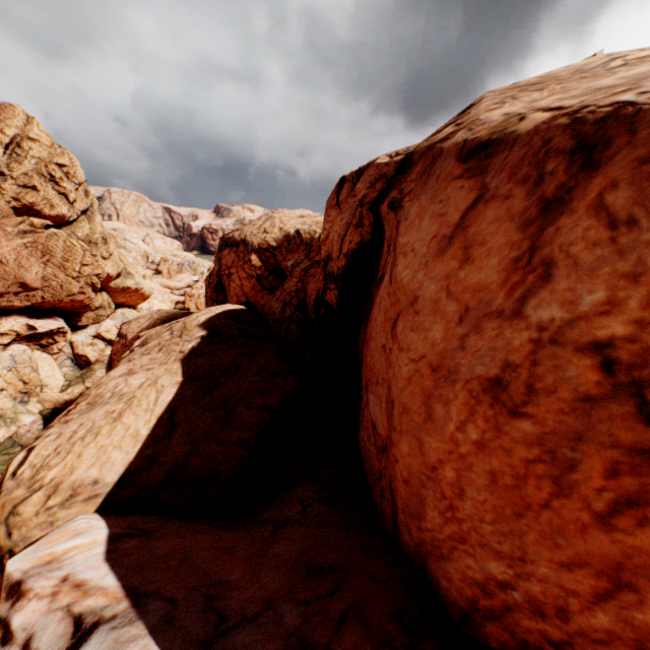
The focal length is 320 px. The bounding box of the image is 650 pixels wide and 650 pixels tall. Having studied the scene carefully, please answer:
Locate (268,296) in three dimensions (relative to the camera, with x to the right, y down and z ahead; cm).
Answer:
(-341, -175, 1964)

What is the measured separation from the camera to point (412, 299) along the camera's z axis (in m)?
6.94

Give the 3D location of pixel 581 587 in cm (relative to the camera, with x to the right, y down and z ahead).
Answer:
(302, 310, 383)

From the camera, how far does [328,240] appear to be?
13.2 m

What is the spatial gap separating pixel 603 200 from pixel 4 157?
54.0 meters

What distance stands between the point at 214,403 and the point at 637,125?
11.6 m

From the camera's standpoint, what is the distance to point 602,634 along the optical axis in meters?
3.75

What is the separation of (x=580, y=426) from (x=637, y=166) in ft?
8.78

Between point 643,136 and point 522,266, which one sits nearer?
point 643,136

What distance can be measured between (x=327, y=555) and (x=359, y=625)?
175 cm

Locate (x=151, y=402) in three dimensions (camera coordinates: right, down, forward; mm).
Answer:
(-6069, 2723, 11391)

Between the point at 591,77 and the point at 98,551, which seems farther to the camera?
the point at 591,77

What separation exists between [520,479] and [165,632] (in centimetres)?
531

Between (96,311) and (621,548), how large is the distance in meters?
56.9

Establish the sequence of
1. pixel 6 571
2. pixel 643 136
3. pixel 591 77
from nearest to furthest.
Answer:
1. pixel 643 136
2. pixel 6 571
3. pixel 591 77

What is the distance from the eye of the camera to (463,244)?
18.2 ft

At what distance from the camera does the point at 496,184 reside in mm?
5090

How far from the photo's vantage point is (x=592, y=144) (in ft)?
12.1

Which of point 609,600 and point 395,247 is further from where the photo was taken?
point 395,247

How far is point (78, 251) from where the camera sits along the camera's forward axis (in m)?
39.9

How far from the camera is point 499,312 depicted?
4.42m

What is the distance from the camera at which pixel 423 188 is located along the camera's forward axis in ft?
25.4

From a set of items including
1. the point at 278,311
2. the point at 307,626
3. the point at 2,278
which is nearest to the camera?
the point at 307,626
